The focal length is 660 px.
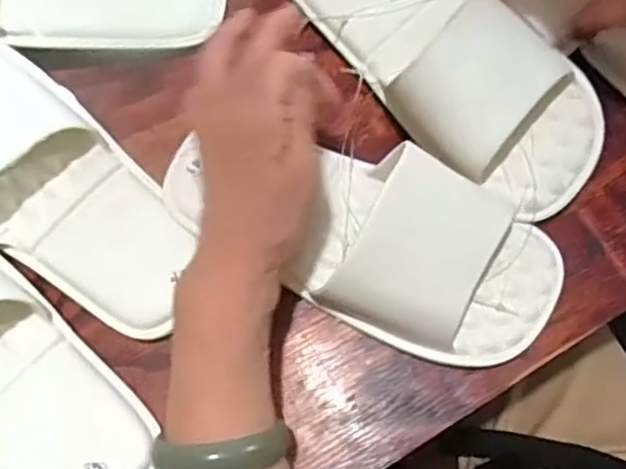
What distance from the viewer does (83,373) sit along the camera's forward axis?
37.9 centimetres

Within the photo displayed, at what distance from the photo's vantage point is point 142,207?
0.407 m

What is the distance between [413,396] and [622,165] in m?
0.197

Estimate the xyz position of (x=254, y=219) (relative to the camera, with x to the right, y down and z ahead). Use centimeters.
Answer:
(-2.7, -0.7, 32.8)

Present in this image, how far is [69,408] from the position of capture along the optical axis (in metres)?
0.371

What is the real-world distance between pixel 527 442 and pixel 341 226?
249 millimetres

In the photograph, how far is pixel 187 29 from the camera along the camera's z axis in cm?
45.6

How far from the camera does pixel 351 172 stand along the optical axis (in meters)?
0.403

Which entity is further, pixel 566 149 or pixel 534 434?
pixel 534 434

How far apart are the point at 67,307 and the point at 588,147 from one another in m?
0.325

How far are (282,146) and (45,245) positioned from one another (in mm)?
167

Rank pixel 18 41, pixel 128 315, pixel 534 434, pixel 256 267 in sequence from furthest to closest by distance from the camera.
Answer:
1. pixel 534 434
2. pixel 18 41
3. pixel 128 315
4. pixel 256 267

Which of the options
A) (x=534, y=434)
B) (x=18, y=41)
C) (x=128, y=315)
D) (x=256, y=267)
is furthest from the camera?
(x=534, y=434)

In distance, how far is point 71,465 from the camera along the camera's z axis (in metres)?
0.360

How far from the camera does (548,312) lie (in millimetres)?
367

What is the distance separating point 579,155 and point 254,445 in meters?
0.253

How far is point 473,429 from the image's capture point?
0.547m

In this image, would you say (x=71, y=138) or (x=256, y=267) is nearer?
(x=256, y=267)

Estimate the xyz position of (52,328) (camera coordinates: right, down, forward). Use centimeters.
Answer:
(-14.5, 5.4, 38.7)

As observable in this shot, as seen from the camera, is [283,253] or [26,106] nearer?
[283,253]

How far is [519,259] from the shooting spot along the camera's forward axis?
38.0cm

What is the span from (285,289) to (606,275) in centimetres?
19.2

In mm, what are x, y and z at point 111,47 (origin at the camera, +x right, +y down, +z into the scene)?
(-128, -120, 449)
